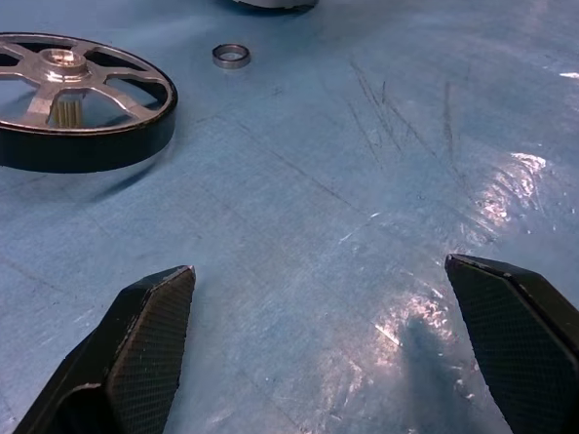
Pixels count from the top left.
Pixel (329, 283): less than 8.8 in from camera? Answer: yes
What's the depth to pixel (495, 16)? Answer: Depth: 10.5 in.
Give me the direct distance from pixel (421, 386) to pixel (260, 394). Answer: About 1.7 in.
